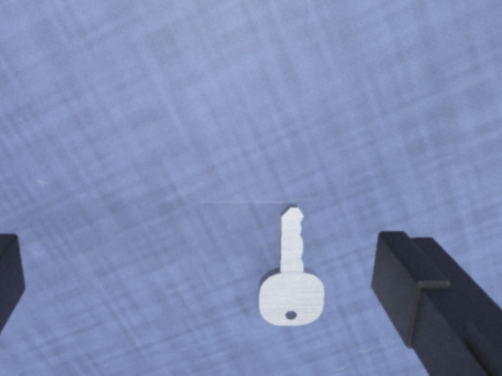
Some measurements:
> I want to know the distance between the gripper fingertips and the key.
~1.5 in
> Fingertips to point (347,358): how far?
~3.1 in
> Am I supposed to move up or down in my camera frame to point at point (191,1)?
Up
> What's the approach-axis offset to point (191,1) from the fingertips?
~0.7 in
